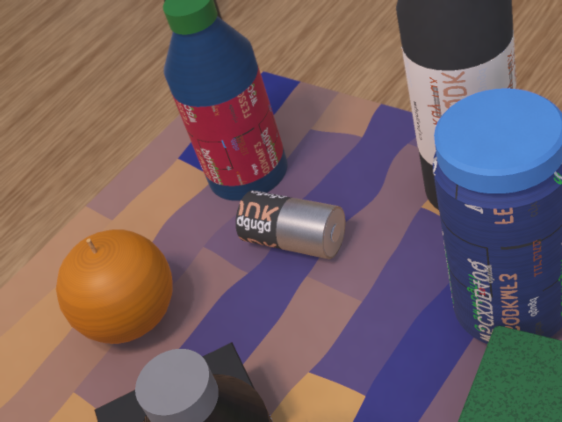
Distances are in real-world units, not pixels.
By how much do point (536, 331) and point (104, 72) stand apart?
156.8cm

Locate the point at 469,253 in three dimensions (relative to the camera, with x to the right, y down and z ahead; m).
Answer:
(0.090, 0.020, 0.416)

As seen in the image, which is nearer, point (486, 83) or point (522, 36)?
point (486, 83)

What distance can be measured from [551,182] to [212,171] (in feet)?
0.847

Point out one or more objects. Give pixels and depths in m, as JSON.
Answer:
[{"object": "bottle", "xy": [222, 101], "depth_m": 0.532}]

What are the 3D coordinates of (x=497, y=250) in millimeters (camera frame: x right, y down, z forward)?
(101, 18, 404)

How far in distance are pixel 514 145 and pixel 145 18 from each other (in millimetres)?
1724

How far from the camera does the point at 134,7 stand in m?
2.045

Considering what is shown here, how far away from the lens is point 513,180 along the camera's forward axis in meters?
0.373

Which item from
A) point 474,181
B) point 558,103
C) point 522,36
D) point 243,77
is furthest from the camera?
point 522,36

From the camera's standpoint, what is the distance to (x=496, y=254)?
0.406 m

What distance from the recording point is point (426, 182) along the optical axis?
1.773ft

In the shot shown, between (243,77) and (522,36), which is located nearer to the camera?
(243,77)

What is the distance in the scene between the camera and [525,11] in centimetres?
168.7

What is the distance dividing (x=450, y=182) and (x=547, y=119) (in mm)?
51

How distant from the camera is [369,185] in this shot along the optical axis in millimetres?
574

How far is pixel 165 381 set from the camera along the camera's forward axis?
1.110 ft

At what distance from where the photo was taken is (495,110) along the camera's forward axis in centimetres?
39.8
